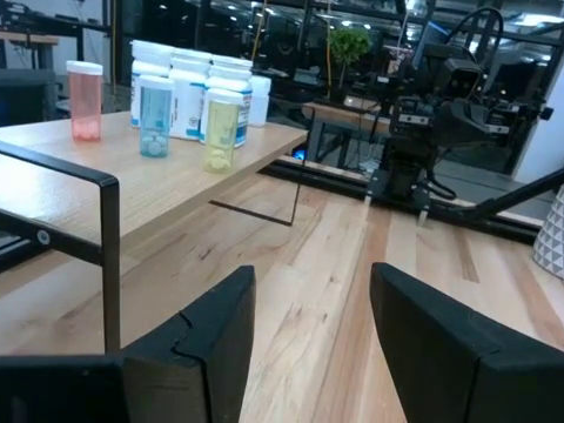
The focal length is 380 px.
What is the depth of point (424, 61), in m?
0.599
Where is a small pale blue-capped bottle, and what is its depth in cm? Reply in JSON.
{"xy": [158, 86], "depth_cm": 29.2}
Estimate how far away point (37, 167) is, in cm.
24.9
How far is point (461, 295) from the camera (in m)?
0.488
